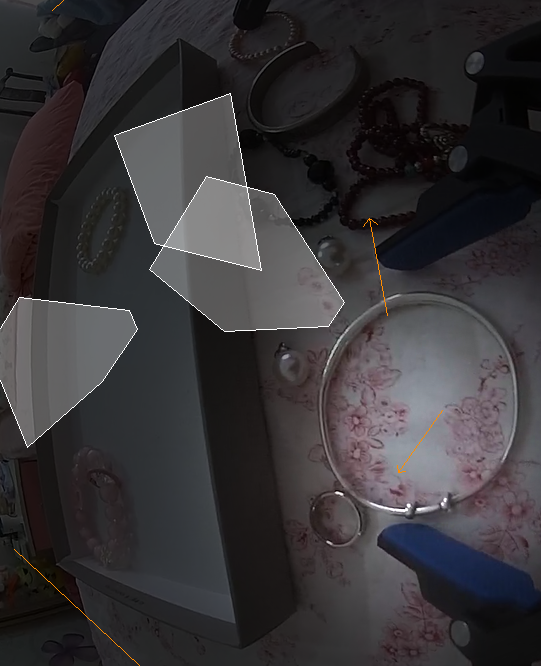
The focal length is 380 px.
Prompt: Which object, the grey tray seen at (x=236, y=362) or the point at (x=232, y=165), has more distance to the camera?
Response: point at (x=232, y=165)

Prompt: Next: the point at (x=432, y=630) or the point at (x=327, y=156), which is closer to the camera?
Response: point at (x=432, y=630)

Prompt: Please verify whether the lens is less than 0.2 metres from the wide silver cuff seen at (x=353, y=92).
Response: Yes

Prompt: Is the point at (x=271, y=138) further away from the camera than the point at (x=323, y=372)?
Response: Yes

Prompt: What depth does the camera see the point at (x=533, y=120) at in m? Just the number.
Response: 0.094

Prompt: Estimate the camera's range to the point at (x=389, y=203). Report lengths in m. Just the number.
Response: 0.126

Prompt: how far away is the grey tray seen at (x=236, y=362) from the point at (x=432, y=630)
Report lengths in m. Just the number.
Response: 0.124

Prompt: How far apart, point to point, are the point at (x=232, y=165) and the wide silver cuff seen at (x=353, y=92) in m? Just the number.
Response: 0.071

